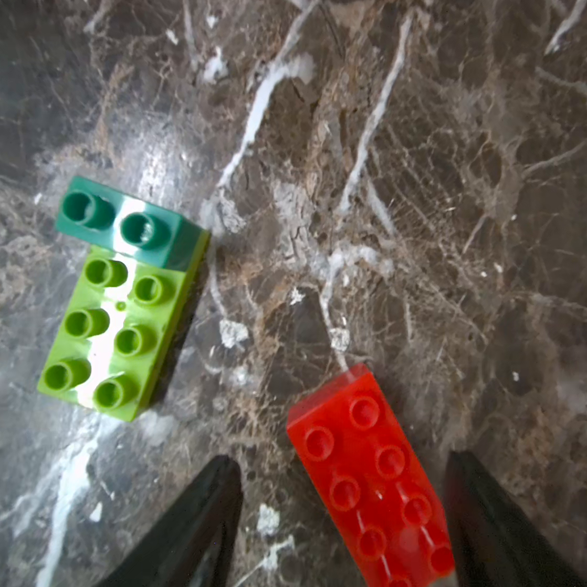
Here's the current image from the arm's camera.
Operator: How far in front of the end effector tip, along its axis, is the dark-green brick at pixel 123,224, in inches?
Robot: About 1.2 inches along the axis.
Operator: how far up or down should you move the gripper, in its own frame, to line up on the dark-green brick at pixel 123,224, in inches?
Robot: The gripper should go 2.2 inches up.
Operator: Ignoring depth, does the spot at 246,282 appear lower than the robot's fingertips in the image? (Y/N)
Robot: N.
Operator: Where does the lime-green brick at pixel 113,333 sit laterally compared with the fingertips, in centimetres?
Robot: Should be 7.7 centimetres to the left.
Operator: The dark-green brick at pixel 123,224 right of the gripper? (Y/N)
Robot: N.
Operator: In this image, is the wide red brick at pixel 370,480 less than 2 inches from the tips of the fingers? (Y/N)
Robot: Y.
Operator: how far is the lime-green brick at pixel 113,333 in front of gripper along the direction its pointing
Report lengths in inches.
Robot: Looks like 1.3 inches.
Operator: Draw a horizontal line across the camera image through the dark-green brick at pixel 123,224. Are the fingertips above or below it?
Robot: In the camera image, the fingertips are below the dark-green brick at pixel 123,224.
